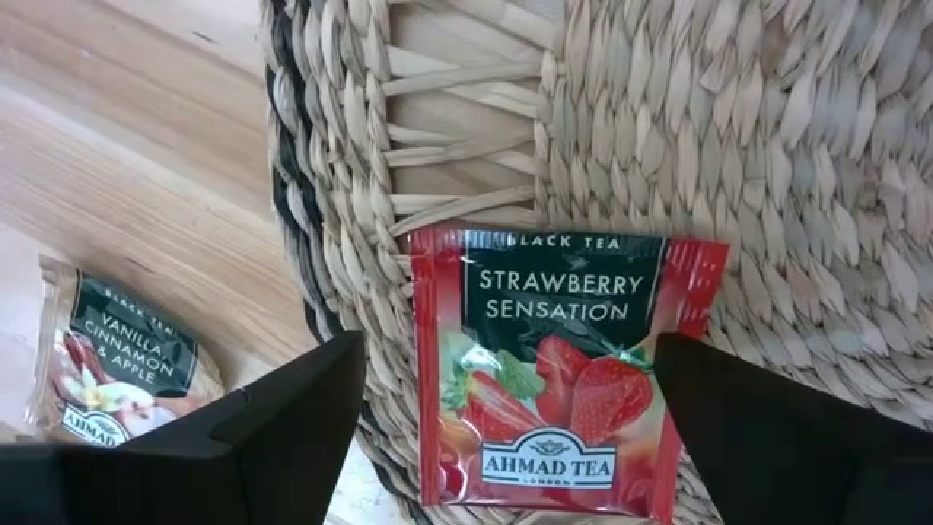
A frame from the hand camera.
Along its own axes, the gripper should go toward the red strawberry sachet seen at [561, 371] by 0.01 meters to the right and 0.00 meters down.
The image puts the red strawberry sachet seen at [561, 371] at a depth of 0.10 meters.
